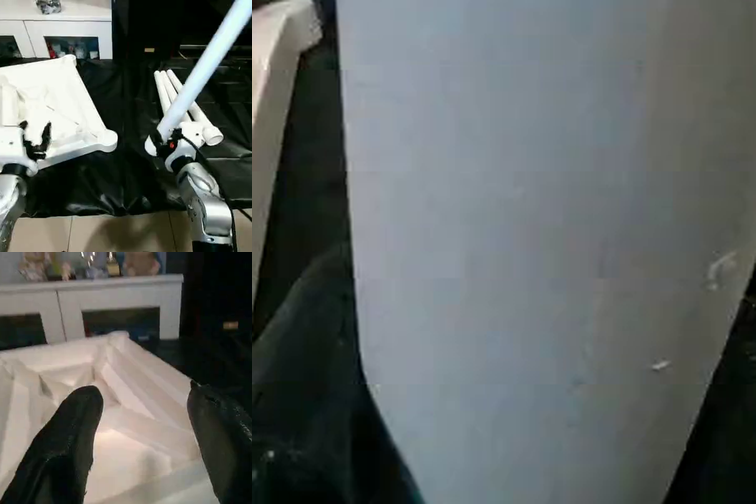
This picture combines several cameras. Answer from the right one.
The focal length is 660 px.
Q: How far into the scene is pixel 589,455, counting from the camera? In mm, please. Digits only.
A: 64
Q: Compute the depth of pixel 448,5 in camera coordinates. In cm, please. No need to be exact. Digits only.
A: 4
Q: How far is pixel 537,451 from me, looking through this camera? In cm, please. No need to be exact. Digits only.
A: 6
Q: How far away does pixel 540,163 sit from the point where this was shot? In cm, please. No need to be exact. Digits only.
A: 5
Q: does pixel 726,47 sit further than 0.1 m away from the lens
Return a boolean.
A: false
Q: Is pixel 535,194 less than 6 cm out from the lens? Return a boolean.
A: true
